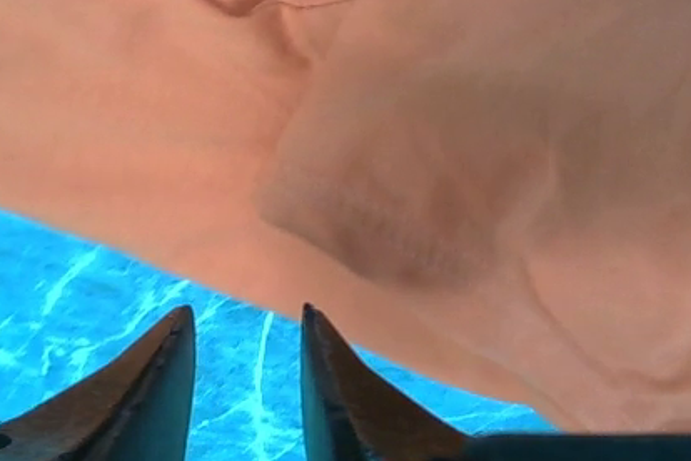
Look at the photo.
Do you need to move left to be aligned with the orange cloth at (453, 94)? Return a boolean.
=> False
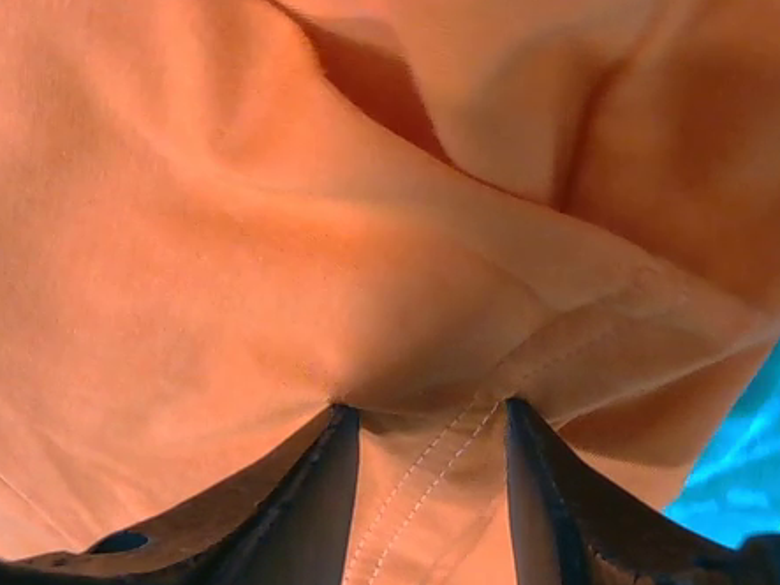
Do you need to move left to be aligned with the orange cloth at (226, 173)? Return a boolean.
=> True
